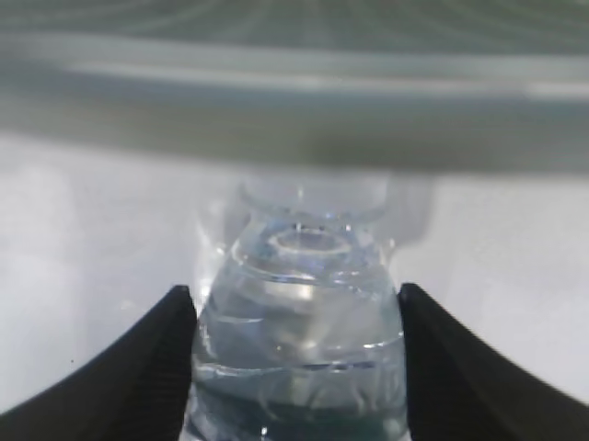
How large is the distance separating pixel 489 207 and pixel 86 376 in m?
0.111

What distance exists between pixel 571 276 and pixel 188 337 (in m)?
0.115

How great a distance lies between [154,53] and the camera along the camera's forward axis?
0.118m

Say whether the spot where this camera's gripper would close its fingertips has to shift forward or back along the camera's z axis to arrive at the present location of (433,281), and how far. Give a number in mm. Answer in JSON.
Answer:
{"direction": "forward", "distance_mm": 20}

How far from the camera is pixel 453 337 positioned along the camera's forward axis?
89 mm

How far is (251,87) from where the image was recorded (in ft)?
0.397

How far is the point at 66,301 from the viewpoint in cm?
14.5

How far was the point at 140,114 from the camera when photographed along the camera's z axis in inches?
4.87

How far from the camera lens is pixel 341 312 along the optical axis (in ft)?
0.366

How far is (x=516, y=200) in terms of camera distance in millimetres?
132

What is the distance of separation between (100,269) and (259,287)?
0.057 m

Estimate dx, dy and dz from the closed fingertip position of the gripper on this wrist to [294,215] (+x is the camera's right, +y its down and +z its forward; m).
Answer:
(0.001, -0.022, 0.005)

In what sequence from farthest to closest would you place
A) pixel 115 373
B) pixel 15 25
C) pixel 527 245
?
pixel 527 245
pixel 15 25
pixel 115 373

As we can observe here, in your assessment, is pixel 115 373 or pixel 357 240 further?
pixel 357 240

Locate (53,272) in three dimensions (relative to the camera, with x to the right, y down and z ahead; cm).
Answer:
(-7.5, 2.1, 14.1)

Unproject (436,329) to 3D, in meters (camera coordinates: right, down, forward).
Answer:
(0.028, 0.026, 0.092)

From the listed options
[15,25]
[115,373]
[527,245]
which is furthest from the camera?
[527,245]

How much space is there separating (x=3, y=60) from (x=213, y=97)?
0.055m

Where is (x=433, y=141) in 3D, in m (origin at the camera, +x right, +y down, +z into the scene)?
(0.038, -0.017, 0.126)

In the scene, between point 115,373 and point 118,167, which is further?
point 118,167

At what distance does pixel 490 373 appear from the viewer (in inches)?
3.01

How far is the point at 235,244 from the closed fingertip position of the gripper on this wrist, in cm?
2.5

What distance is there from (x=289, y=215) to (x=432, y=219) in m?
0.043

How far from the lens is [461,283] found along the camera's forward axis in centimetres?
14.1

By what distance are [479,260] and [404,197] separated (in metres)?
0.032

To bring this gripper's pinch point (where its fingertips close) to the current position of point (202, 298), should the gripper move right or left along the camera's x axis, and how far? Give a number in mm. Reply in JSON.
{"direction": "left", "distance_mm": 29}
